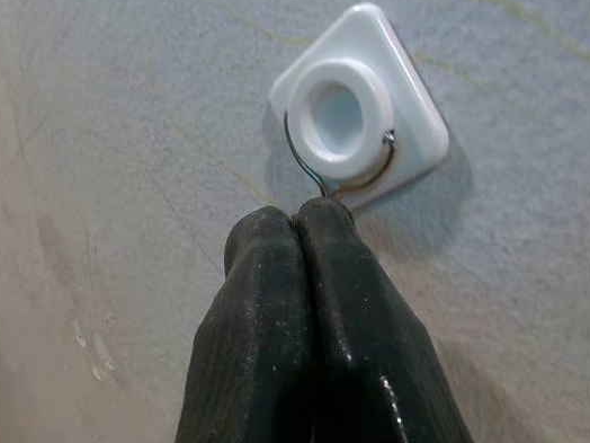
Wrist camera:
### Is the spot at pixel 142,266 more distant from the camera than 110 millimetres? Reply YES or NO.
YES

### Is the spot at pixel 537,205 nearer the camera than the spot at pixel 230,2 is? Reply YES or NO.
YES

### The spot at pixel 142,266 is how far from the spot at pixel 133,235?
16 millimetres

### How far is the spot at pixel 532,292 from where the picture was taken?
102 millimetres

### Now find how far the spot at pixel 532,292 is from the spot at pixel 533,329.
9 millimetres

